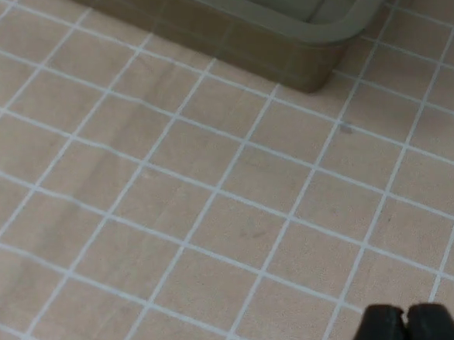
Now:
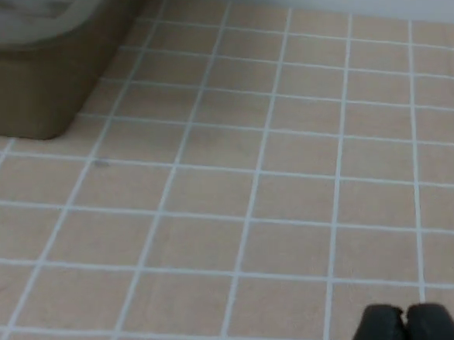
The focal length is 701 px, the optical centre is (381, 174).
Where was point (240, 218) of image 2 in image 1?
[452, 216]
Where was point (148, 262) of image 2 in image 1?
[371, 241]
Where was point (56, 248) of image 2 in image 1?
[302, 207]
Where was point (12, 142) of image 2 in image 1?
[277, 87]
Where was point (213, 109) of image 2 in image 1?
[448, 91]
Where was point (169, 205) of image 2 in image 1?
[395, 187]
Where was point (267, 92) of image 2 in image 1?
out of view
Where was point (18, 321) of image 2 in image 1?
[269, 268]
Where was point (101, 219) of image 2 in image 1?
[340, 187]
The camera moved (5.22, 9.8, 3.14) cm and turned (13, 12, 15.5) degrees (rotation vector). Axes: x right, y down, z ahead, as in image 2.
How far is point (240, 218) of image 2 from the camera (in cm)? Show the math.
Same point in image 1: (452, 216)
Lens distortion: small
Corrected for the turn = (452, 216) rotated by (-13, -12, -15.5) degrees = (337, 378)
Shift in y = 378 − 218 = 160 px
Pixels from centre = 378 − 174 = 204 px
Depth = (focal length × move down − pixels from centre × move ahead) / shift = (701 × 9.8 − 204 × 3.14) / 160 = (6869.8 − 640.56) / 160 = 6229.24 / 160 = 38.9 cm
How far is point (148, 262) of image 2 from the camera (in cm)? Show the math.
Same point in image 1: (371, 241)
Lens distortion: small
Corrected for the turn = (371, 241) rotated by (-13, -12, -15.5) degrees = (261, 431)
Shift in y = 431 − 262 = 169 px
Pixels from centre = 431 − 174 = 257 px
Depth = (focal length × move down − pixels from centre × move ahead) / shift = (701 × 9.8 − 257 × 3.14) / 169 = (6869.8 − 806.98) / 169 = 6062.82 / 169 = 35.9 cm
